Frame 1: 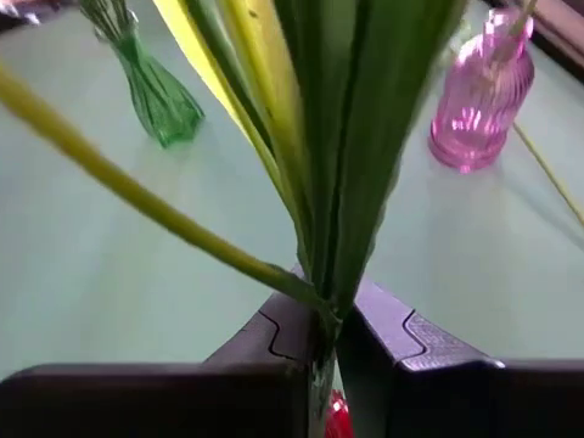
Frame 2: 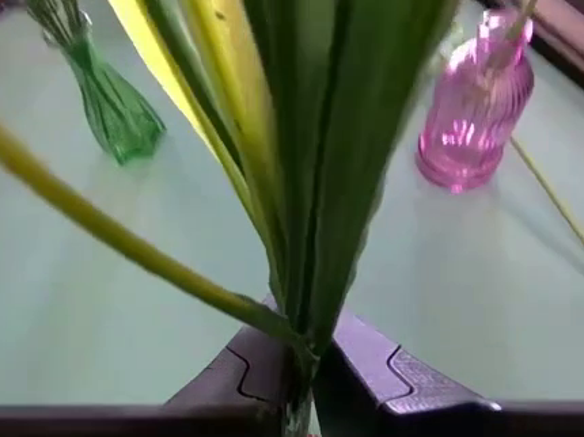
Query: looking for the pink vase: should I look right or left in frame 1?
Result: Right.
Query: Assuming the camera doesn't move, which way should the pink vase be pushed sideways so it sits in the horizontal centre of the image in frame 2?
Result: Left.
